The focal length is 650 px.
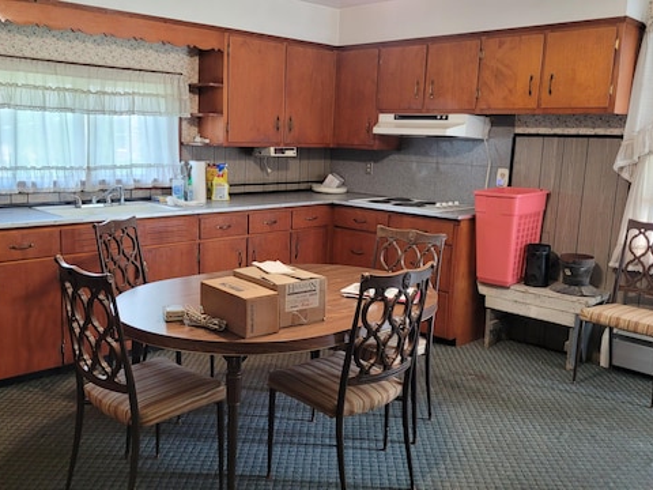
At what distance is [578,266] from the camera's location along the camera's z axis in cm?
410

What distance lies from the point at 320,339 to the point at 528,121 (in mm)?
2846

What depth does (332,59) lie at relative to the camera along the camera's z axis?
5.29 meters

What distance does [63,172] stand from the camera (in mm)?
4081

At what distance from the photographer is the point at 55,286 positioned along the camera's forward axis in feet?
11.5

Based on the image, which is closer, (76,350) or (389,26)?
(76,350)

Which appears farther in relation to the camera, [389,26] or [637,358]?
[389,26]

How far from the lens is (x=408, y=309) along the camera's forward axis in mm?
2473

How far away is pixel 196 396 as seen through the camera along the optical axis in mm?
2408

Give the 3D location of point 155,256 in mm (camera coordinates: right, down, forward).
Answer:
(-1051, 71, 3925)

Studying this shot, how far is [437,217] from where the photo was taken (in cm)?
436

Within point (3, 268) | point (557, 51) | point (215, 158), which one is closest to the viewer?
point (3, 268)

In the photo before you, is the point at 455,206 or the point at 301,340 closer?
the point at 301,340

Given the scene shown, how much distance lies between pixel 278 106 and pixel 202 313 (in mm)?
2858

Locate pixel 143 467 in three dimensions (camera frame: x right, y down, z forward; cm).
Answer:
(-78, 95, 273)

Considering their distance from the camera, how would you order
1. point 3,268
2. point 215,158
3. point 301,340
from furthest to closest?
point 215,158, point 3,268, point 301,340

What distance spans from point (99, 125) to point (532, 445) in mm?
3232

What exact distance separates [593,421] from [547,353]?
1041 mm

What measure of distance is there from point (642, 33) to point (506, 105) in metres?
0.87

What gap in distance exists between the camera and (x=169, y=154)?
4.62 meters

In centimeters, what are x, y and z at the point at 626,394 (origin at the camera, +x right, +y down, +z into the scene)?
(171, 85, 379)

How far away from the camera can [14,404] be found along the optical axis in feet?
10.6

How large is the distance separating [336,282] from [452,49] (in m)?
2.30
